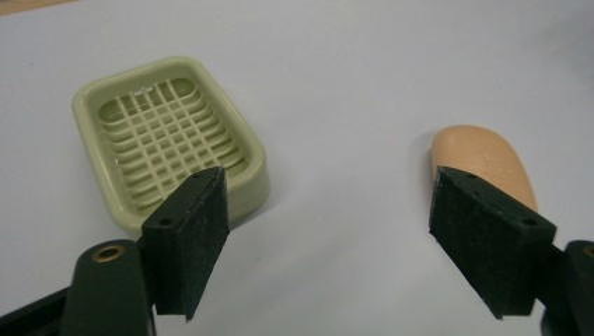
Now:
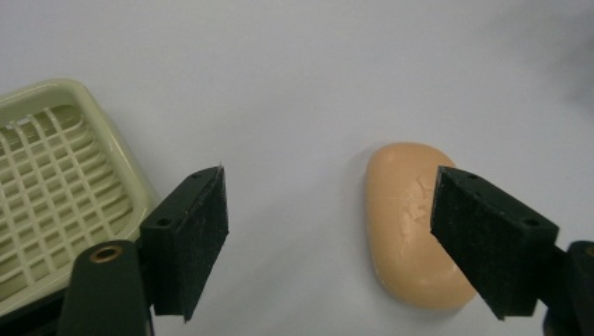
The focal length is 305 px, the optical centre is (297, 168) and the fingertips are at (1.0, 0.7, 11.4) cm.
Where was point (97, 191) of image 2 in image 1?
[212, 144]
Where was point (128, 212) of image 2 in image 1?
[239, 161]
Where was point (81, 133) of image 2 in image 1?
[195, 100]
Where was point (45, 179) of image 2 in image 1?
[170, 133]
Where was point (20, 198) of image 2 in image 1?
[153, 145]
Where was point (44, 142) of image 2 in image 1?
[166, 105]
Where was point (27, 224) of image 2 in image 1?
[161, 165]
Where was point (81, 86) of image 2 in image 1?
[198, 62]
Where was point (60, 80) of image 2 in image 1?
[182, 57]
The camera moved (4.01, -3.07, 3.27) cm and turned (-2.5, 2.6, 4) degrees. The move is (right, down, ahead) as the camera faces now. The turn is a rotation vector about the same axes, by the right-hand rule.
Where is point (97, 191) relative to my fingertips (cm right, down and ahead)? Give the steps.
Same point in image 1: (212, 144)
Lens distortion: small
Without the rotation = (212, 144) rotated by (2.5, -2.6, -4) degrees = (195, 137)
Disparity in x = 195 - 97 = 98 px
Pixels from centre = 195 - 297 = -102 px
Depth = (focal length · move right - pixels from centre · move ahead) / disparity = (305 · 4.01 - (-102) · 3.27) / 98 = (1223.05 - (-333.54)) / 98 = 1556.59 / 98 = 15.9 cm
Right of the camera = (x - centre x) · depth / focal length = (97 - 297) · 15.9 / 305 = -10.4 cm
Down from the camera = (y - centre y) · depth / focal length = (191 - 168) · 15.9 / 305 = 1.2 cm
From the fingertips = (right, down, depth) - fingertips = (-10.4, 1.2, 15.9) - (1.0, 0.7, 11.4) = (-11.4, 0.5, 4.5) cm
Between the fingers? no
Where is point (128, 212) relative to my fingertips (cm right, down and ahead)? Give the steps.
Same point in image 1: (239, 161)
Lens distortion: small
Without the rotation = (239, 161) rotated by (2.5, -2.6, -4) degrees = (224, 152)
Disparity in x = 224 - 128 = 96 px
Pixels from centre = 224 - 297 = -73 px
Depth = (focal length · move right - pixels from centre · move ahead) / disparity = (305 · 4.01 - (-73) · 3.27) / 96 = (1223.05 - (-238.71)) / 96 = 1461.76 / 96 = 15.2 cm
Right of the camera = (x - centre x) · depth / focal length = (128 - 297) · 15.2 / 305 = -8.4 cm
Down from the camera = (y - centre y) · depth / focal length = (212 - 168) · 15.2 / 305 = 2.2 cm
From the fingertips = (right, down, depth) - fingertips = (-8.4, 2.2, 15.2) - (1.0, 0.7, 11.4) = (-9.4, 1.5, 3.8) cm
Between the fingers? no
